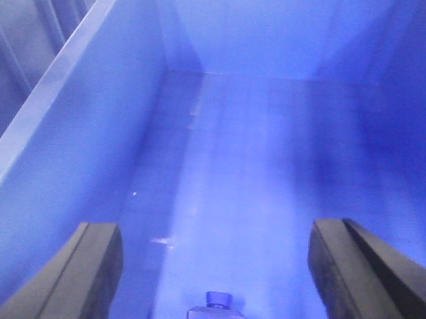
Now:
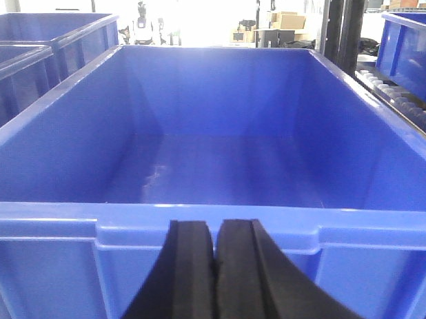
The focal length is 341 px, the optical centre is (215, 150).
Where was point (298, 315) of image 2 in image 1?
on the gripper
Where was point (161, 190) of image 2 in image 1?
[203, 175]
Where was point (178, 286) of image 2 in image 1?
on the gripper
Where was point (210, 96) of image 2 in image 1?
[272, 25]
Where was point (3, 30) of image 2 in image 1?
out of view
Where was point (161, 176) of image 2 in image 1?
[203, 150]
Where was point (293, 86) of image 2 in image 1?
[398, 17]
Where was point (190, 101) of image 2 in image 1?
[243, 32]
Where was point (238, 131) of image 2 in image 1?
[305, 74]
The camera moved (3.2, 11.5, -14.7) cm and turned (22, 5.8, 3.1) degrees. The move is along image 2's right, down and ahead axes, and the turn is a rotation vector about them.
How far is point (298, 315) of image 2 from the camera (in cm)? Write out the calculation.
Match in image 1: it moves with the camera, so can't triangulate
Depth ~ 7.3 cm
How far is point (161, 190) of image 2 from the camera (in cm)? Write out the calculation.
Match in image 1: (203, 175)
Lens distortion: small
Without the rotation = (203, 175) rotated by (-22, -5.8, -3.1) degrees = (170, 320)
Parallax in y = 320 - 190 = 130 px
Pixels from centre = 320 - 150 = 170 px
Depth = (focal length * move down - pixels from centre * move ahead) / parallax = (341 * 11.5 - 170 * (-14.7)) / 130 = (3921.5 - (-2499)) / 130 = 6420.5 / 130 = 49.4 cm
